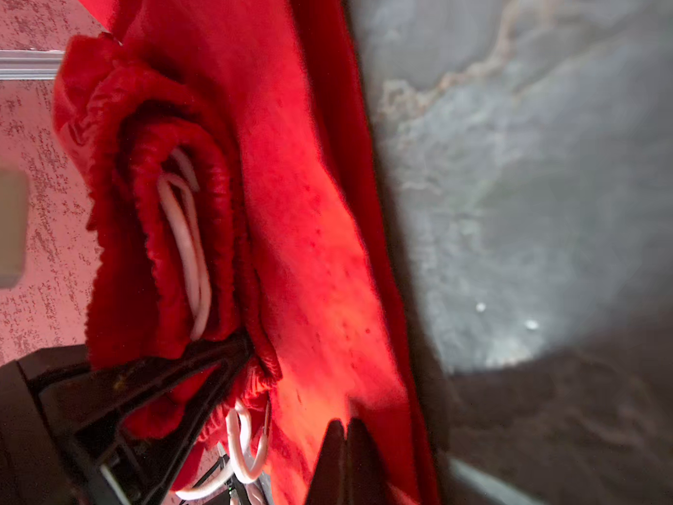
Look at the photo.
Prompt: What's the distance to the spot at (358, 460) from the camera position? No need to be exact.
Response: approx. 8 cm

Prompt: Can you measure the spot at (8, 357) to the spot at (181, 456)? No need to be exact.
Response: approx. 72 cm

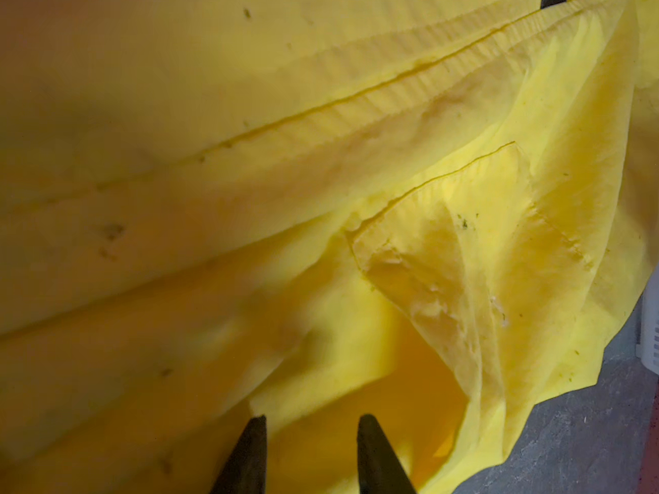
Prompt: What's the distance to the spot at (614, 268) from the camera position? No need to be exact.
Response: approx. 26 cm

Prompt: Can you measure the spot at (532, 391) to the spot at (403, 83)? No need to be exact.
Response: approx. 15 cm

